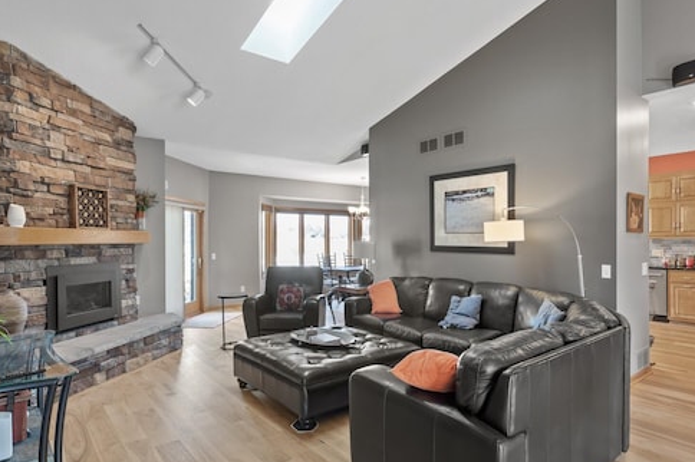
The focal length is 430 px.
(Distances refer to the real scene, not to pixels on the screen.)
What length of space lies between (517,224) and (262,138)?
146 inches

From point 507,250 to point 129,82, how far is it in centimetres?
433

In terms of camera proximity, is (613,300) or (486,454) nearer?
(486,454)

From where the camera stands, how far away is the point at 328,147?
690cm

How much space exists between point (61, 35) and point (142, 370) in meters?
3.20

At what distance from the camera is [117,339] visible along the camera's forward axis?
4.37 metres

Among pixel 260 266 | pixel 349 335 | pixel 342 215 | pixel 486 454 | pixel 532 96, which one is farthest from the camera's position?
pixel 342 215

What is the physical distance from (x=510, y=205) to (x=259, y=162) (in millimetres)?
4549

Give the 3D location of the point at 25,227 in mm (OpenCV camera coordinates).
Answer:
(-2783, -25, 3786)

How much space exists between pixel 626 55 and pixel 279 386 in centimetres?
433

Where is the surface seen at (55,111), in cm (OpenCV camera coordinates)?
(-279, -114, 424)

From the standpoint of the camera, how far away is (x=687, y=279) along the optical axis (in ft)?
21.2

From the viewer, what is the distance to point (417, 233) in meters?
5.91

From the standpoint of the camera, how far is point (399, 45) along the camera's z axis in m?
4.60

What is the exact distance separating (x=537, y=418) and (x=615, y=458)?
1236 millimetres

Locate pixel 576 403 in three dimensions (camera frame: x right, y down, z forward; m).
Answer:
(1.17, 0.88, 2.14)

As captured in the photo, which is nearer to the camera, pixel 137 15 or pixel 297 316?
pixel 137 15

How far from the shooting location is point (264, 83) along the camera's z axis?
477cm

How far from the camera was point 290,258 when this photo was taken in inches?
399

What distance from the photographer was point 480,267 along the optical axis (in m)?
5.07

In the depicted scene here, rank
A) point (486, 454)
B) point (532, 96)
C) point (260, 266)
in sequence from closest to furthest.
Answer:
1. point (486, 454)
2. point (532, 96)
3. point (260, 266)

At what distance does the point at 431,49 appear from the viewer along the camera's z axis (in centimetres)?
484

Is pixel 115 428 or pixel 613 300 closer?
pixel 115 428
